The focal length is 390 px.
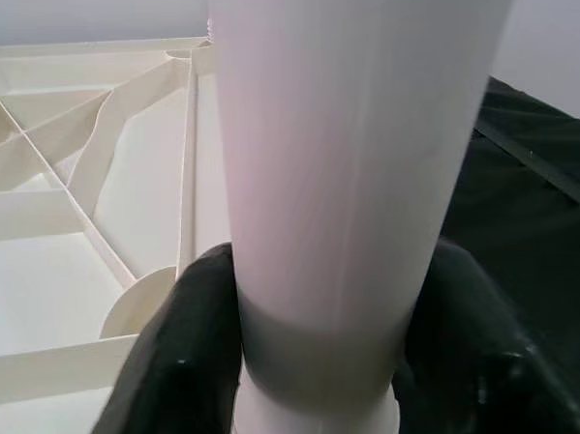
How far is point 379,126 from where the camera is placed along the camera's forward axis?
5.1 centimetres

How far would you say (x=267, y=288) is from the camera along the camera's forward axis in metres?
0.062

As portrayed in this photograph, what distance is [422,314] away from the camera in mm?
69

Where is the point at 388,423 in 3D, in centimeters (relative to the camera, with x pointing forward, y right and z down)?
(9.0, 2.3, 4.7)

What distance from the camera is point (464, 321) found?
0.061m

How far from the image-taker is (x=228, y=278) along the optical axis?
0.071 metres

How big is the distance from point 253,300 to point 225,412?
1.8cm

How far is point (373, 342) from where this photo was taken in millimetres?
66

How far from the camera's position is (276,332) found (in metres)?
0.066

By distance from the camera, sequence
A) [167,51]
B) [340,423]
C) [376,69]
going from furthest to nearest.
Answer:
[167,51] → [340,423] → [376,69]

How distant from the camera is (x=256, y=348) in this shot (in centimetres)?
7.2

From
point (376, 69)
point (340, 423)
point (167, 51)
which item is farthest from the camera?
point (167, 51)

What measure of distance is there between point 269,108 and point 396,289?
0.109 feet

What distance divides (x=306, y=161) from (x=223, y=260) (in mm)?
31

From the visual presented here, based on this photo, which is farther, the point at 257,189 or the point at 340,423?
the point at 340,423

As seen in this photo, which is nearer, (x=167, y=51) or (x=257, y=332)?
(x=257, y=332)

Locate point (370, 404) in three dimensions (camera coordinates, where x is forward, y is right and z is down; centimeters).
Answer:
(7.8, 1.6, 3.7)

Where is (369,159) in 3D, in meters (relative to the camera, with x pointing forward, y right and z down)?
(0.052, 0.010, -0.008)

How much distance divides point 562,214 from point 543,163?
7.1cm

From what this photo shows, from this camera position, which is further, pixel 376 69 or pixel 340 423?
pixel 340 423

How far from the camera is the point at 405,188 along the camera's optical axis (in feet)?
0.173
